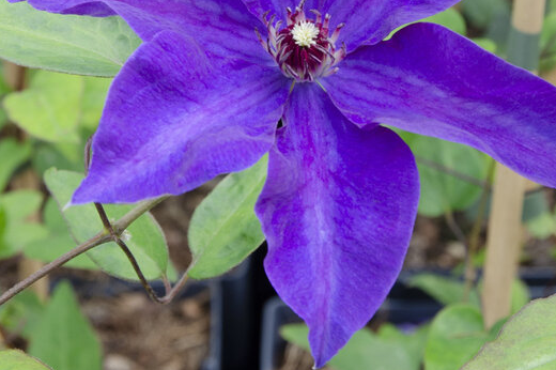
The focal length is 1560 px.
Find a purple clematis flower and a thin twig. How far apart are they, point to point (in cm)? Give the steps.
Purple clematis flower: pixel (307, 56), depth ≈ 38.7 cm
Thin twig: pixel (126, 252), depth ≈ 39.4 cm
Gap in the image plane ≈ 6.7 cm
Depth gap = 39.4 - 38.7 = 0.7 cm
Total distance = sqrt(gap in the image plane^2 + depth gap^2) = sqrt(6.7^2 + 0.7^2) = 6.7 cm
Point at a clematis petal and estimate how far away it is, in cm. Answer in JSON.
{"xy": [335, 216], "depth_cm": 36.0}
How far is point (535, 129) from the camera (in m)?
0.359
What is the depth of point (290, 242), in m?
0.355
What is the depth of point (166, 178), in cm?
34.7
